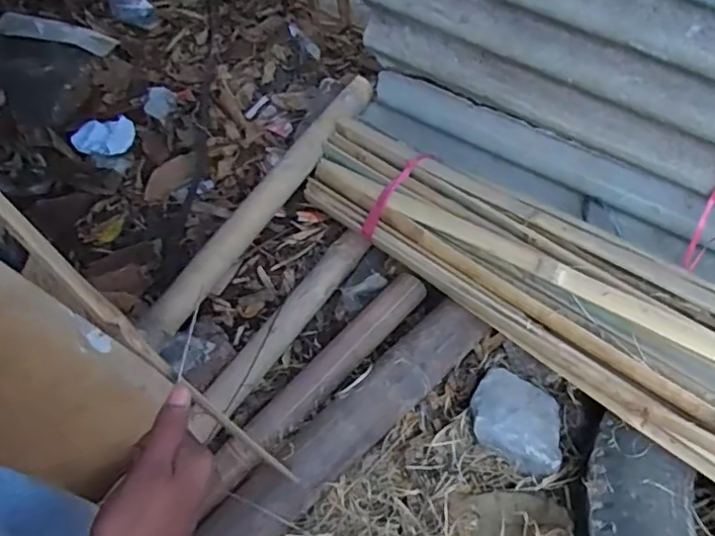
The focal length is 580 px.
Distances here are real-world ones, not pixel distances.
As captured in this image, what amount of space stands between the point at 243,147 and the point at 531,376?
0.651 meters

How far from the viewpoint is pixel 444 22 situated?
2.638 feet

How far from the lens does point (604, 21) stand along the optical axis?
2.208 ft

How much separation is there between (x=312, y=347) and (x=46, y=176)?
57.4 centimetres

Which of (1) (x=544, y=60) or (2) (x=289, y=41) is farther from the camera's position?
(2) (x=289, y=41)

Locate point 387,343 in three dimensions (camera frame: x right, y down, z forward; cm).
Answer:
(4.6, 11.1, 84.7)

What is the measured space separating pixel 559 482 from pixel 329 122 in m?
0.622

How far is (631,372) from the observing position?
2.039 feet

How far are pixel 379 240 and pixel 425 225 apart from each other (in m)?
0.086

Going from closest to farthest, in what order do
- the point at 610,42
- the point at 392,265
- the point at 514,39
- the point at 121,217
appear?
the point at 610,42 → the point at 514,39 → the point at 392,265 → the point at 121,217

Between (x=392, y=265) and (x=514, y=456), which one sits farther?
(x=392, y=265)

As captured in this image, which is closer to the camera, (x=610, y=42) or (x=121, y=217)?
(x=610, y=42)

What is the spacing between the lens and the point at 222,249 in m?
0.810

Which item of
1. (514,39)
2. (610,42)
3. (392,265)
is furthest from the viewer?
(392,265)

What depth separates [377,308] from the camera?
84.6 cm

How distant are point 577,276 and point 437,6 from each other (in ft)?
1.397

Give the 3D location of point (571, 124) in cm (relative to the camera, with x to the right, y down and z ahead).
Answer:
(29.8, -20.0, 78.2)

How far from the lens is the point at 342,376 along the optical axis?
80.8 cm

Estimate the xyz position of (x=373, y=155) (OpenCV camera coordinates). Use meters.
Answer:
(0.026, -0.165, 0.863)

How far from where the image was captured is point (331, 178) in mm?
895

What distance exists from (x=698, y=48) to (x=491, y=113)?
0.997 ft

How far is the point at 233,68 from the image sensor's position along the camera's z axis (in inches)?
47.16

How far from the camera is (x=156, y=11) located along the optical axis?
3.995 ft
